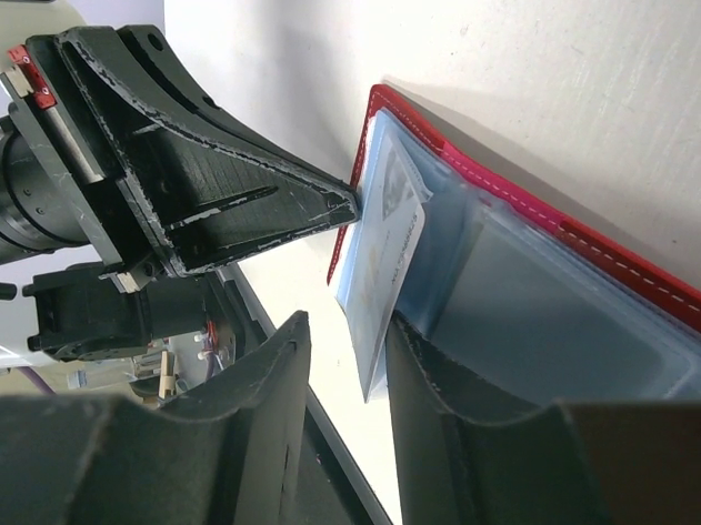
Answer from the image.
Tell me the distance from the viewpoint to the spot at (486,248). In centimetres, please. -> 12.2
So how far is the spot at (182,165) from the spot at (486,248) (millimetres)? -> 128
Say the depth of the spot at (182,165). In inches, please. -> 7.1
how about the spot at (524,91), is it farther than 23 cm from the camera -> nope
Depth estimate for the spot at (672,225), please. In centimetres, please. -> 8.9
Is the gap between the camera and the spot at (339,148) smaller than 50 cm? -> yep
